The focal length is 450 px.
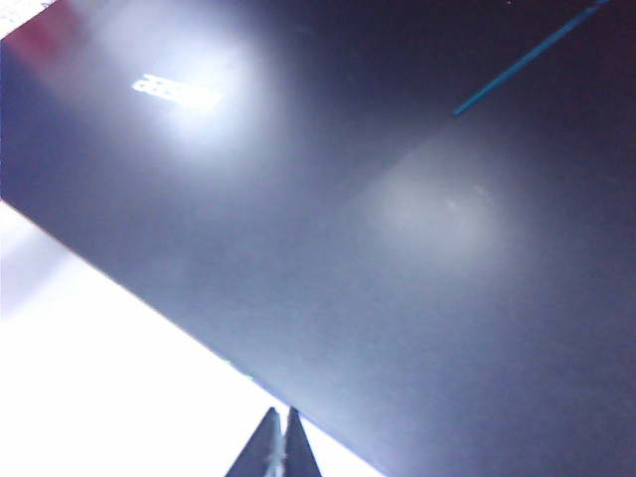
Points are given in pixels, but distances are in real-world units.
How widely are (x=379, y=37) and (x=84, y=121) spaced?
135 mm

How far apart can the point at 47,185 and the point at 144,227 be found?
0.060m

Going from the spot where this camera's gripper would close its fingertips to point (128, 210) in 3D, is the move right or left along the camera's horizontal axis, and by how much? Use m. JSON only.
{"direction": "left", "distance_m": 0.061}

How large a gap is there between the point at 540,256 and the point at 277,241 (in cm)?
7.1

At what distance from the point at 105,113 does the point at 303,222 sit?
0.409 feet

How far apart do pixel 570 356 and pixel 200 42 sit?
0.679 feet

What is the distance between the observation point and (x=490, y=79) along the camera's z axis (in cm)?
15.5

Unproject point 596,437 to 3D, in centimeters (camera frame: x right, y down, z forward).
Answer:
(5.2, 3.8, 8.7)

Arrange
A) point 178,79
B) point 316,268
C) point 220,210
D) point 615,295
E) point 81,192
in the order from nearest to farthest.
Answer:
point 615,295
point 316,268
point 220,210
point 81,192
point 178,79

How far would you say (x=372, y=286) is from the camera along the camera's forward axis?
118 millimetres

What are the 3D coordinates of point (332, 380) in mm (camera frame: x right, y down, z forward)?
(2, 34, 107)

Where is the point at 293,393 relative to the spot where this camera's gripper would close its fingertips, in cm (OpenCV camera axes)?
(0.2, 0.0, 1.2)

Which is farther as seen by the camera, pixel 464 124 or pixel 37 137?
pixel 37 137

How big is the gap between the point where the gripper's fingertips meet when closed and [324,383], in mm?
15

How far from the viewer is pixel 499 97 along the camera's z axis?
0.149 meters

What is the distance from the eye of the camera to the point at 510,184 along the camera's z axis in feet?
0.415

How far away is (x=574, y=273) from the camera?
0.352 ft

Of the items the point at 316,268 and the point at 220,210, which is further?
the point at 220,210

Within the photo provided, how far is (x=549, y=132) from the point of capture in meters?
0.135

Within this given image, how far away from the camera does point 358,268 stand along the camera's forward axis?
0.401 ft

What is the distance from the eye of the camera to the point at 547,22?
6.48 inches

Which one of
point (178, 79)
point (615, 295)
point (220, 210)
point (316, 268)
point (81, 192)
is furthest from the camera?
point (178, 79)

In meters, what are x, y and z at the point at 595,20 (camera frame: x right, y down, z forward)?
(0.096, -0.076, 0.159)

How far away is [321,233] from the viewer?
0.133 metres

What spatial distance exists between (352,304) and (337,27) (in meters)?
0.137

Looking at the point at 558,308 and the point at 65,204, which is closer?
the point at 558,308
